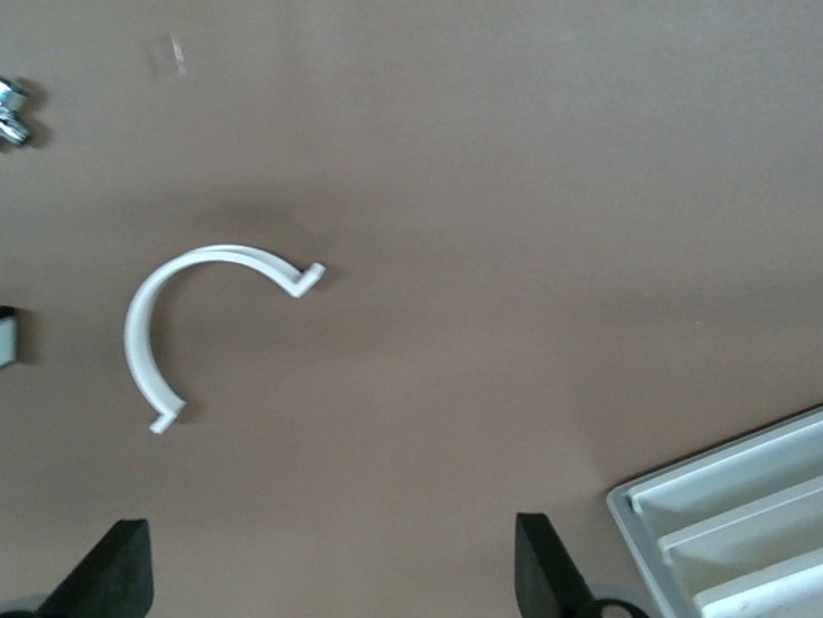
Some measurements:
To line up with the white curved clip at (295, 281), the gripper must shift left.
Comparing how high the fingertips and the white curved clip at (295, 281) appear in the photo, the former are lower.
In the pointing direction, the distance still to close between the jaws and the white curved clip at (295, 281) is 314 millimeters.
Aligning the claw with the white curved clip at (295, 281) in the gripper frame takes 52 millimeters left and 46 millimeters up.
